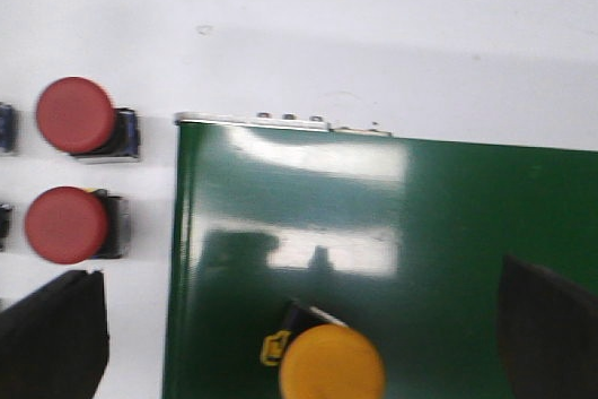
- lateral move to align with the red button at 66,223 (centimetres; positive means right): -10.9
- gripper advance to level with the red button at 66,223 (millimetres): 146
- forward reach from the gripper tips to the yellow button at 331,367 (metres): 0.069
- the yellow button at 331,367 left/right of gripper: right
